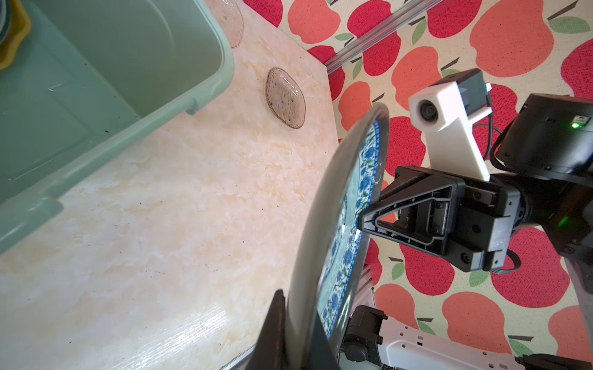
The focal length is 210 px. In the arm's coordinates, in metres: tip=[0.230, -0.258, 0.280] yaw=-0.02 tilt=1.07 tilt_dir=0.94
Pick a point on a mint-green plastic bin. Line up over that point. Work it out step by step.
Mint-green plastic bin: at (116, 64)
Going straight down, the gripper lands at: (139, 274)
Error right in the picture ≈ -0.081 m
Error up in the picture ≈ 0.228 m
Picture right, in the arm's axes = (cos(yaw), sin(yaw)) = (cos(-0.02), sin(-0.02)) = (1.000, -0.020)
Picture up, in the arm's axes = (-sin(yaw), cos(yaw)) = (0.020, 1.000)
Move = error right × picture right + error up × picture up = -0.081 × (1.000, -0.020) + 0.228 × (0.020, 1.000) = (-0.076, 0.230) m
Target = tip + move = (0.230, -0.258) + (-0.076, 0.230) = (0.154, -0.028) m
Length of the move = √((-0.076)² + 0.230²) = 0.242 m
Lined up before moving (within 0.02 m)? 0.242 ≥ 0.02, so no
